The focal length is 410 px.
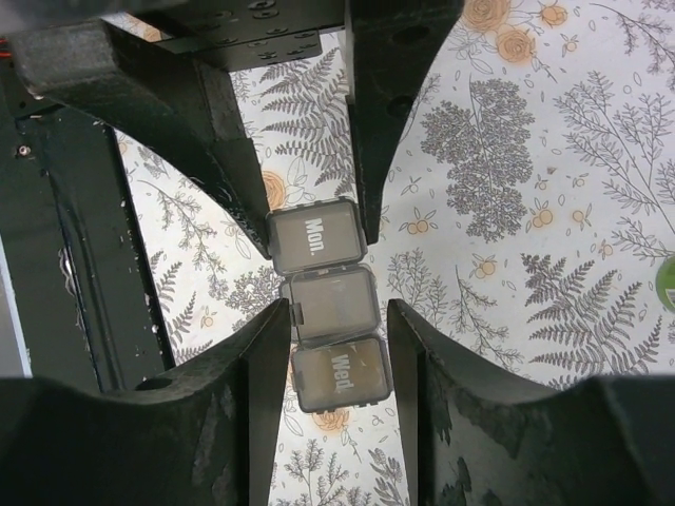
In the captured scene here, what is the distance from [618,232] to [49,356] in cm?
48.3

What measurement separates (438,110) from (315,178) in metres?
0.12

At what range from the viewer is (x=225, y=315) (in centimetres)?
34.6

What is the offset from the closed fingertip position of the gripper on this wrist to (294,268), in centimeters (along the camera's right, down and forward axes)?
(-1.8, -1.5, 2.1)

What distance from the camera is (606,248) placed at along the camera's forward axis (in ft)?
1.03

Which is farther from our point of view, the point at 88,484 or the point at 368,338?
the point at 368,338

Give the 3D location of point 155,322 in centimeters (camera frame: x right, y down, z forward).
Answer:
(-16.0, 5.6, 35.4)

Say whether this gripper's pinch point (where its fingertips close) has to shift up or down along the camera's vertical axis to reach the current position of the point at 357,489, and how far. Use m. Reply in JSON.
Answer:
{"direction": "down", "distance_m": 0.165}

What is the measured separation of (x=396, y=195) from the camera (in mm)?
336

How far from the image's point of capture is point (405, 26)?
0.265ft

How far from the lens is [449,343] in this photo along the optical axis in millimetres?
101

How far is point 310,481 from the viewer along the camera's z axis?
1.081 feet

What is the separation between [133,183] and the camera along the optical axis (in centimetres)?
36.2

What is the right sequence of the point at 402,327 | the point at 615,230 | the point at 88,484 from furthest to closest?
the point at 615,230
the point at 402,327
the point at 88,484

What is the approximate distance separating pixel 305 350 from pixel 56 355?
0.31 meters

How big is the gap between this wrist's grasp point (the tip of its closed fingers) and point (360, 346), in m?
0.02

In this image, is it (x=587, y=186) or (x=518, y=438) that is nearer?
(x=518, y=438)

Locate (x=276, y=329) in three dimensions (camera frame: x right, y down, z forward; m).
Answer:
(-0.019, 0.021, 0.123)

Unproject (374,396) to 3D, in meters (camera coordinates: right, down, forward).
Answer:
(0.013, 0.054, 0.161)

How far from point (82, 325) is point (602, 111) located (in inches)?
18.30

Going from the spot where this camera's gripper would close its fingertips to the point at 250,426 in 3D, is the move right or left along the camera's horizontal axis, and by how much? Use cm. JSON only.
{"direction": "left", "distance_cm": 1.8}

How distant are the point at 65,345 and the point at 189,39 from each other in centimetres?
33.8

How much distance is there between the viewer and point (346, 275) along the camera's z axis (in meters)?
0.17

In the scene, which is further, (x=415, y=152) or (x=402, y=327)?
(x=415, y=152)

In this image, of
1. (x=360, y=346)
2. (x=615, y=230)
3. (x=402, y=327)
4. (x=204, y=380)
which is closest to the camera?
(x=204, y=380)

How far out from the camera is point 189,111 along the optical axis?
0.11m

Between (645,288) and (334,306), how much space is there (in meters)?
0.28
